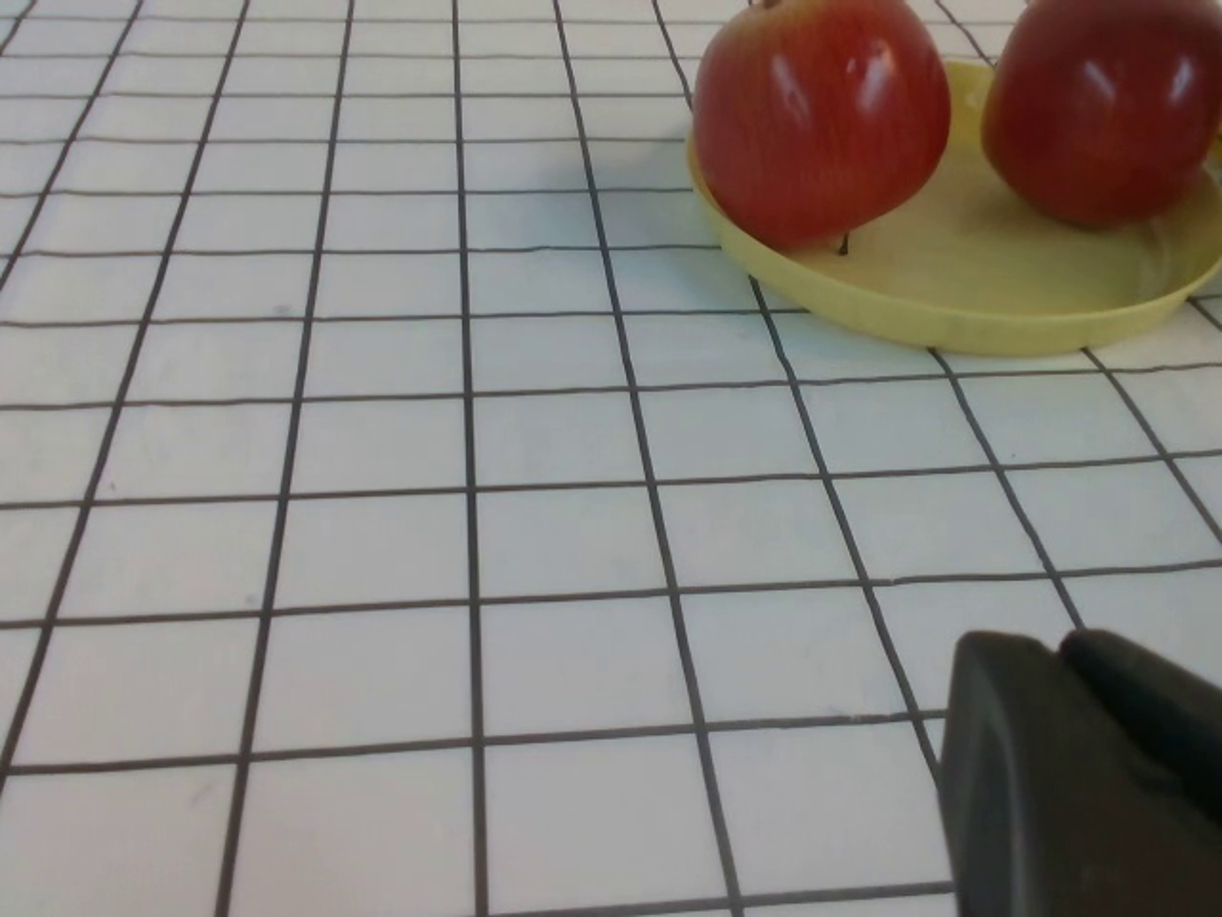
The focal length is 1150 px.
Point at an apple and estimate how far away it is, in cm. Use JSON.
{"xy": [821, 106], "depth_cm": 33.8}
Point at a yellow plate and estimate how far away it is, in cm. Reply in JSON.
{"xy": [965, 272], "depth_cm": 38.4}
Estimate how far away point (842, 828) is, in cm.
23.3
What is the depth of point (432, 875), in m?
0.223
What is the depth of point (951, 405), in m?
0.335
